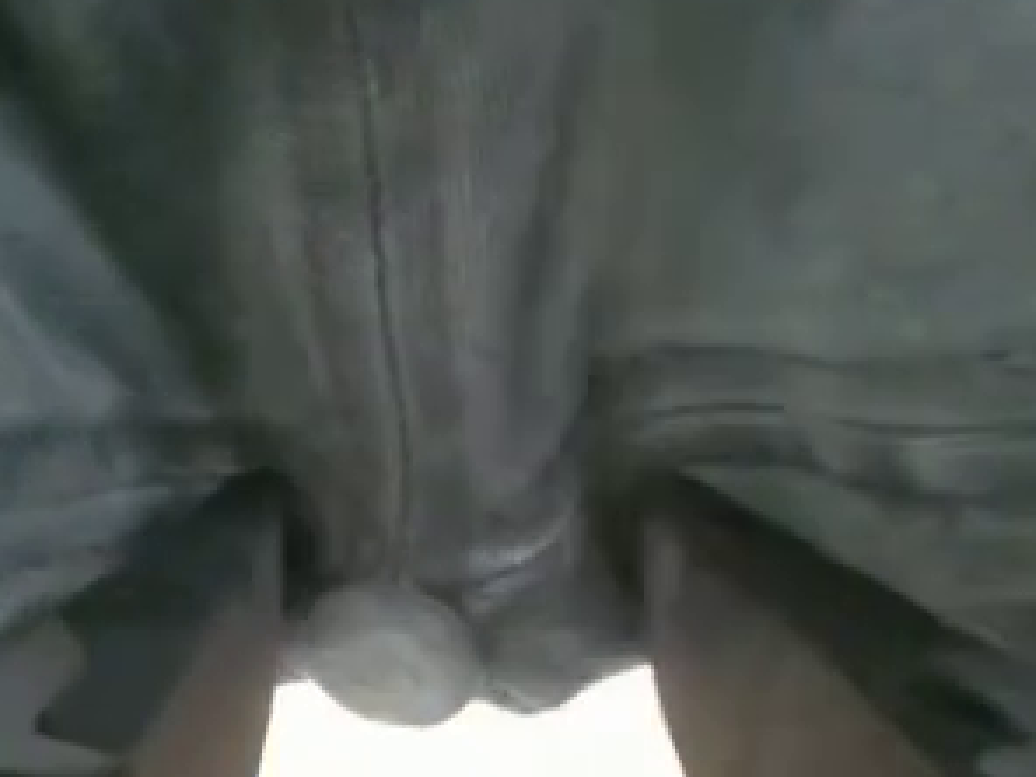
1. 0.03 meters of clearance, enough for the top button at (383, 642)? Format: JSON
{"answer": true}
